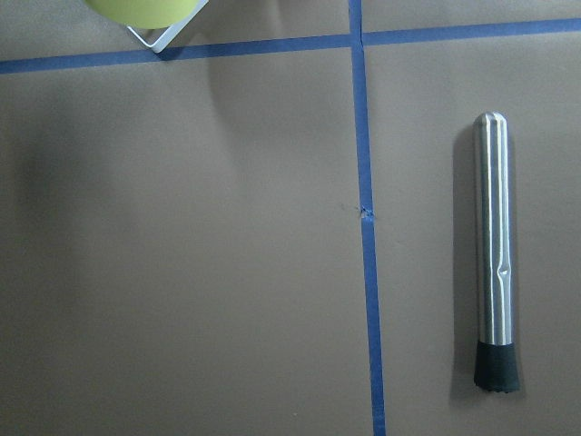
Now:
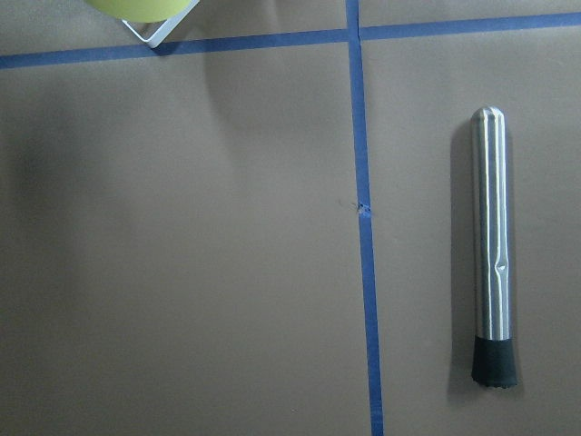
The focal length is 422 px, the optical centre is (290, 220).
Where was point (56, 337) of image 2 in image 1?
[60, 340]
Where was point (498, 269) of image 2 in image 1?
[501, 274]
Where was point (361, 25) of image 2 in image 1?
[364, 31]
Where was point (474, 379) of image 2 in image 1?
[476, 384]
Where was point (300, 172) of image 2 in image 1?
[303, 176]
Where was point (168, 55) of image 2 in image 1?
[172, 60]
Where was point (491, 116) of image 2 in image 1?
[494, 121]
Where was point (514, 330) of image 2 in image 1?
[516, 334]
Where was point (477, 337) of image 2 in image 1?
[479, 342]
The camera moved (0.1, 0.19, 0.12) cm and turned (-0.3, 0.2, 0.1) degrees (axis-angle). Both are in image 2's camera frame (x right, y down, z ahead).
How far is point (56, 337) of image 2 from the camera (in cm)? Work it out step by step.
Same point in image 1: (60, 340)
Lens distortion: small
Corrected for the turn = (60, 340) rotated by (0.3, -0.2, -0.1) degrees = (59, 338)
Parallax in x = 59 − 56 = 3 px, too small to triangulate
Estimated depth ≈ 34.3 cm
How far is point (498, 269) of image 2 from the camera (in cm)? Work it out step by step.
Same point in image 1: (501, 274)
Lens distortion: small
Corrected for the turn = (501, 274) rotated by (0.3, -0.2, -0.1) degrees = (499, 271)
Parallax in y = 271 − 269 = 2 px, too small to triangulate
Estimated depth ≈ 31.8 cm
